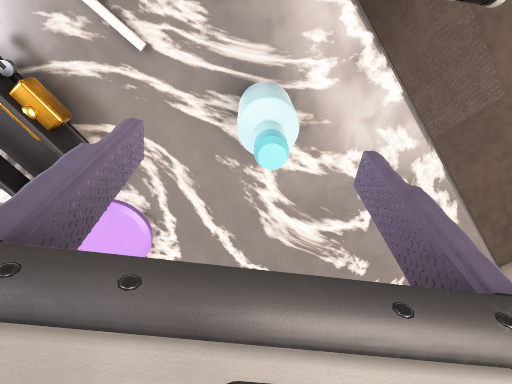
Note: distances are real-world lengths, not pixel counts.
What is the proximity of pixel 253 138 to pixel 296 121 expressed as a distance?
4.5 cm

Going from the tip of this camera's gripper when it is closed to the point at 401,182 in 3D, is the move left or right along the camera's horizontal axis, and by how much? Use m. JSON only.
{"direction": "right", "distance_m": 0.072}

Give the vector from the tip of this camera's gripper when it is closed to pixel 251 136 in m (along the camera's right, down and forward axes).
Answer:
(-0.003, -0.027, 0.105)

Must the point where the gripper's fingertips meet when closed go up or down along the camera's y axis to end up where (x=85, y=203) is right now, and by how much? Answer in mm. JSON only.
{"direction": "down", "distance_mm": 27}

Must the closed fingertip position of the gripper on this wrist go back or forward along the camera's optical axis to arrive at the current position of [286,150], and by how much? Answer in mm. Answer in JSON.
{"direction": "forward", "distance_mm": 57}

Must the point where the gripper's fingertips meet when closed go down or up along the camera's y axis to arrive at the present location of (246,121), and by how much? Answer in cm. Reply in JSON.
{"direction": "up", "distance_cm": 4.1}

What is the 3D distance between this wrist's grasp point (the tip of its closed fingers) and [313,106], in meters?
0.222

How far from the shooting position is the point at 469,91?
1256 millimetres

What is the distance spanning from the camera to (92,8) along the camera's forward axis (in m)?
0.345

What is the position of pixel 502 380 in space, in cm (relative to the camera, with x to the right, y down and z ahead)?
(4.4, 3.4, 6.2)

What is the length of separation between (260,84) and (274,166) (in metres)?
0.138

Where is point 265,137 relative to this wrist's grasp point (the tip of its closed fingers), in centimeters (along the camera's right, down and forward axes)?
(0.9, -1.9, 5.8)

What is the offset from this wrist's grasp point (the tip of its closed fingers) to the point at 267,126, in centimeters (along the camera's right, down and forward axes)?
(1.1, -3.2, 8.1)

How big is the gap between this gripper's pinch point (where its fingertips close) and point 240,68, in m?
0.210

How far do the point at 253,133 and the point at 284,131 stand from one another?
2.8 cm

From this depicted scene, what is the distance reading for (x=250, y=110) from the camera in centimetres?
31.3

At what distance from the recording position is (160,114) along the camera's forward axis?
0.405 m

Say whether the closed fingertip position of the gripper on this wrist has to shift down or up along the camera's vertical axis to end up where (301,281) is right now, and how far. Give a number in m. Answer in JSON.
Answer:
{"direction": "down", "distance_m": 0.043}

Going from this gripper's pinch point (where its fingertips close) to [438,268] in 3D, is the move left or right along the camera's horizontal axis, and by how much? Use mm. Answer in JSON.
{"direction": "right", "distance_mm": 66}

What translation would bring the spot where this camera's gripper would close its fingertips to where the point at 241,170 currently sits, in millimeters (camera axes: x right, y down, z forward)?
(-17, -5, 233)
